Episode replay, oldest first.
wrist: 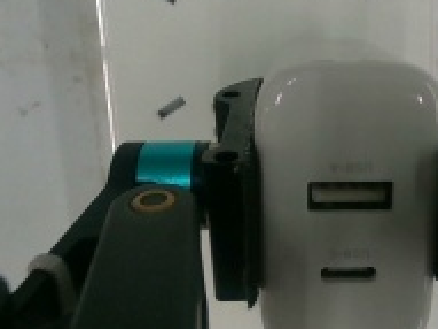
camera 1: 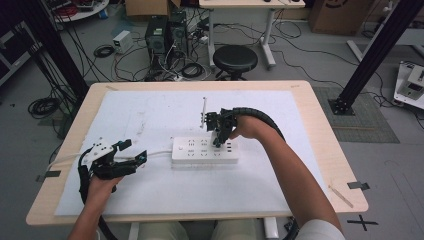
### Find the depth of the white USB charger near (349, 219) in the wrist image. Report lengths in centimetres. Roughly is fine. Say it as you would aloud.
nine centimetres

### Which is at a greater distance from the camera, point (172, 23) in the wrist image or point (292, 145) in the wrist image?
point (172, 23) in the wrist image

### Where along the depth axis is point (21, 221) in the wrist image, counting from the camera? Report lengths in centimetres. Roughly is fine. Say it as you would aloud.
seventeen centimetres

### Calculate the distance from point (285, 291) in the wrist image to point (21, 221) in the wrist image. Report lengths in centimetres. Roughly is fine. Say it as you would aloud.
eleven centimetres

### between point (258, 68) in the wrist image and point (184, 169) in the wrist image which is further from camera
point (258, 68) in the wrist image

